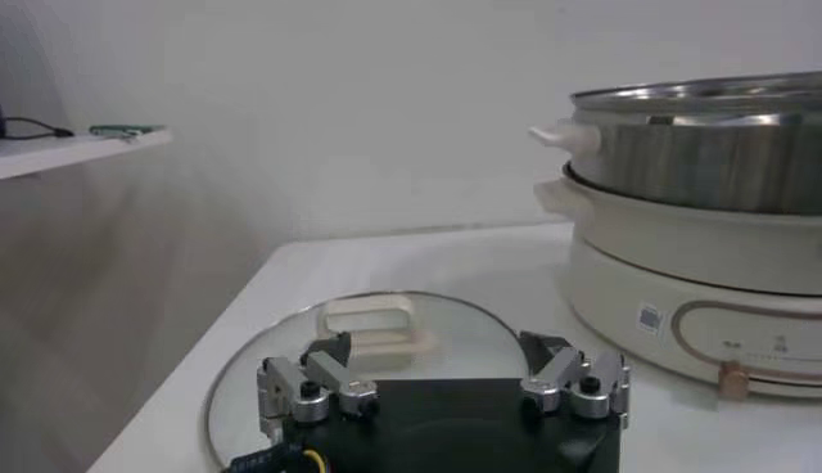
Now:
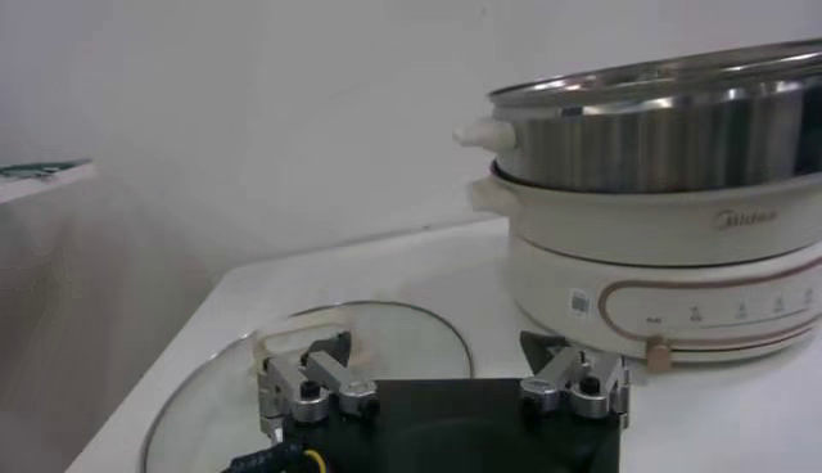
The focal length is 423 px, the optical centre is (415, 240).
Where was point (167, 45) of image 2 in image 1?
[247, 21]
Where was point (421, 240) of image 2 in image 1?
[472, 238]
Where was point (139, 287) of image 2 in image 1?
[192, 253]
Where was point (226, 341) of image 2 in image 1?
[283, 313]
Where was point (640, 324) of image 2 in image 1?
[716, 347]
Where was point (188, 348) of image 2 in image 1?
[241, 317]
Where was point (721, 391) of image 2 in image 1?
[801, 428]
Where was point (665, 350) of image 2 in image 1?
[743, 377]
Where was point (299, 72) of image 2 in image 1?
[370, 58]
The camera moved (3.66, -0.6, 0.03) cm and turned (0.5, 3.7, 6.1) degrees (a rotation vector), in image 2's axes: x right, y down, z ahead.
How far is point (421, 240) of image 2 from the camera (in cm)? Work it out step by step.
Match in image 1: (472, 238)
Lens distortion: small
Without the rotation = (472, 238) rotated by (-0.5, -3.7, -6.1) degrees = (444, 237)
Disparity in x = 444 - 421 = 23 px
Pixels from centre = 444 - 415 = 29 px
Depth = (focal length * move right - pixels from centre * move ahead) / disparity = (423 * 3.66 - 29 * 0.03) / 23 = (1548.18 - 0.87) / 23 = 1547.31 / 23 = 67.3 cm
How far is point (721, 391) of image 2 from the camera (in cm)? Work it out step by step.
Match in image 1: (801, 428)
Lens distortion: small
Without the rotation = (801, 428) rotated by (-0.5, -3.7, -6.1) degrees = (771, 383)
Disparity in x = 771 - 721 = 50 px
Pixels from centre = 771 - 415 = 356 px
Depth = (focal length * move right - pixels from centre * move ahead) / disparity = (423 * 3.66 - 356 * 0.03) / 50 = (1548.18 - 10.68) / 50 = 1537.5 / 50 = 30.8 cm
